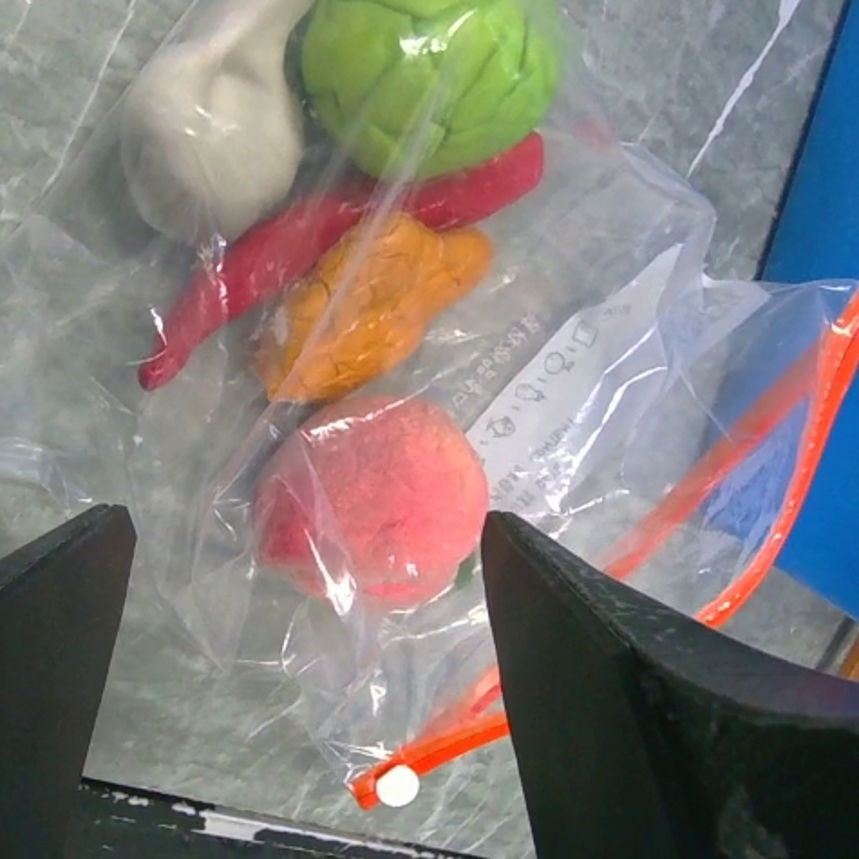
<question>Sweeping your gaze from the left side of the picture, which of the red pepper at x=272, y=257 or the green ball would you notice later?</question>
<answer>The green ball.</answer>
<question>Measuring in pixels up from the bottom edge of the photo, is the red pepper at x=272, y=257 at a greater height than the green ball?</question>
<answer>No.</answer>
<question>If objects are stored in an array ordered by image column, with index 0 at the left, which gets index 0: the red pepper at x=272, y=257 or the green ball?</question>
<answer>The red pepper.</answer>
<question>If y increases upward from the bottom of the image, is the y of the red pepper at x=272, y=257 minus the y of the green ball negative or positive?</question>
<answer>Negative.</answer>
